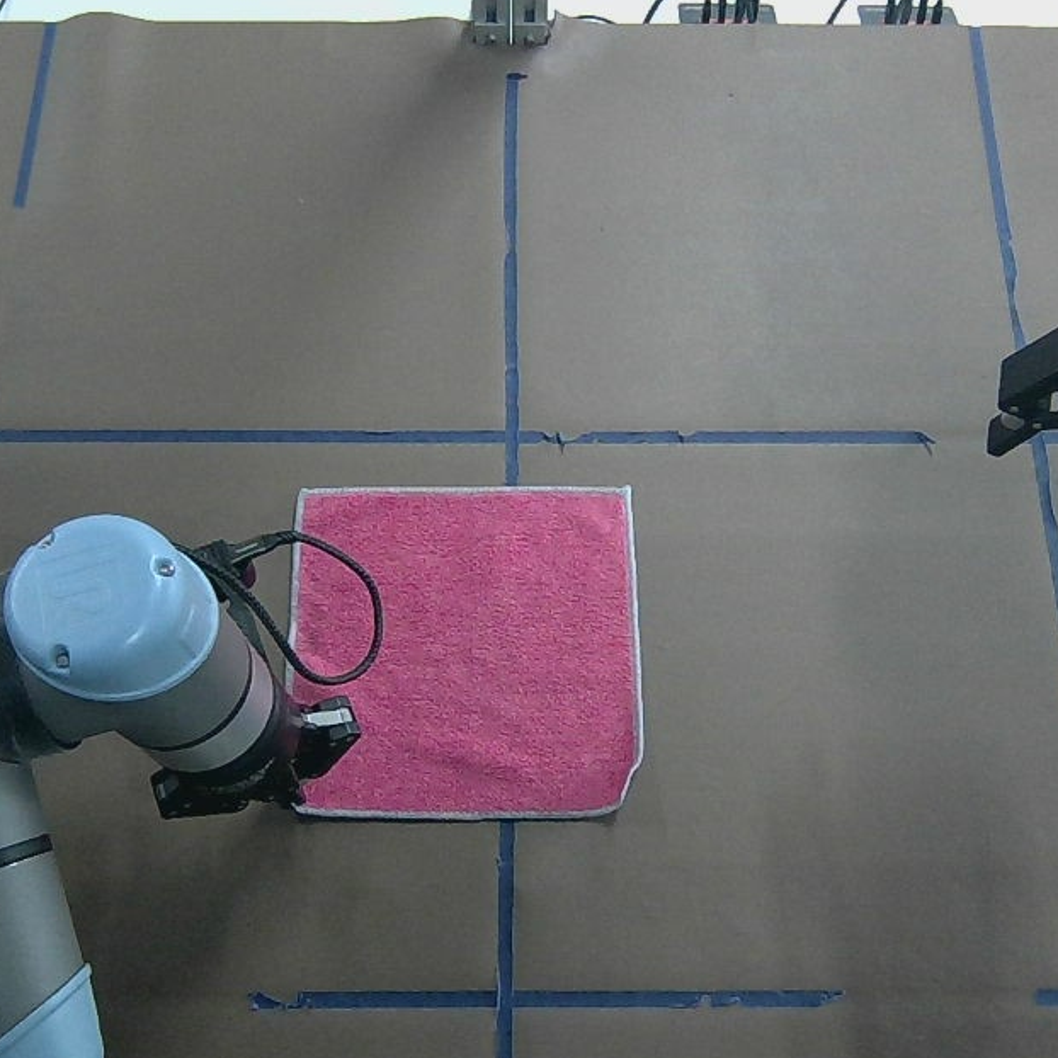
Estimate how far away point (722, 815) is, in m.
0.797
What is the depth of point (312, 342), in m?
0.928
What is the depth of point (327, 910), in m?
0.776
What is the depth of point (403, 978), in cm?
76.0
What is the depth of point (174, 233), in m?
0.958
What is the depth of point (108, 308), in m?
0.934
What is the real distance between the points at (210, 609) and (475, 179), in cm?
58.0
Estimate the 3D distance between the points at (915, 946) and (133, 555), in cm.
55.6
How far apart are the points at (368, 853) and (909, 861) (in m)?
0.359
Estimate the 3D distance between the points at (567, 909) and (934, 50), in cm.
78.9
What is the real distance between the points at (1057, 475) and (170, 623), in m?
0.681
